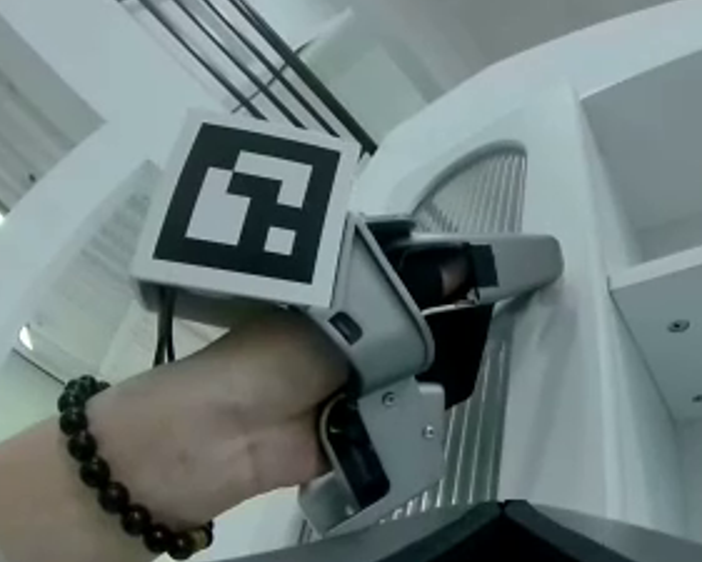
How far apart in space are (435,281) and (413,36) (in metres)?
3.806

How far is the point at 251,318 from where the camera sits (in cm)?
14.6

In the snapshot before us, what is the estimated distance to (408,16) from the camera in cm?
332.5

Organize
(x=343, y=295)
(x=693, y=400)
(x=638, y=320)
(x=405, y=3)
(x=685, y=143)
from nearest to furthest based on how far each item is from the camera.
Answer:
(x=343, y=295), (x=638, y=320), (x=693, y=400), (x=685, y=143), (x=405, y=3)

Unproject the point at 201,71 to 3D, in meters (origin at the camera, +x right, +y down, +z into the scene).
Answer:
(-0.821, -1.054, 1.940)

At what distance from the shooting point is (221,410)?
0.134 meters

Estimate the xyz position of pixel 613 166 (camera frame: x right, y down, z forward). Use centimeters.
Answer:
(33.1, -16.5, 41.0)

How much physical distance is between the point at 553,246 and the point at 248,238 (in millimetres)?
152

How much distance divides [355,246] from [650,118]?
449 millimetres

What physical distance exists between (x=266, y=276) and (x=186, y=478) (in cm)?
7.9

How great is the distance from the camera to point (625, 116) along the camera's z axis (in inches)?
14.15

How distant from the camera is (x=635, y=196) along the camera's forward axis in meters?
0.422

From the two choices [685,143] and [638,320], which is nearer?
[638,320]

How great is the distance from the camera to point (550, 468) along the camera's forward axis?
0.147 meters

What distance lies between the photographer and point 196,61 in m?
1.928

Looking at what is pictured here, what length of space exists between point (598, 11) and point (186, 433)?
4903 mm

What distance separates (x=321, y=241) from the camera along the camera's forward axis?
0.129 meters

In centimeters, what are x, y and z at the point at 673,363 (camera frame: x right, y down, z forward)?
(24.1, 6.2, 21.2)

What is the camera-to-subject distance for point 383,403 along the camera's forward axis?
14.1 cm

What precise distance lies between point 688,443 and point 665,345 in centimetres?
16.7

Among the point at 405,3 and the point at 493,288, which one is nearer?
the point at 493,288

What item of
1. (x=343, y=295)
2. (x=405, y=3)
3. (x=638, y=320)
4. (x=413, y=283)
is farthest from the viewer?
(x=405, y=3)

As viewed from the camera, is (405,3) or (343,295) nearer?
(343,295)
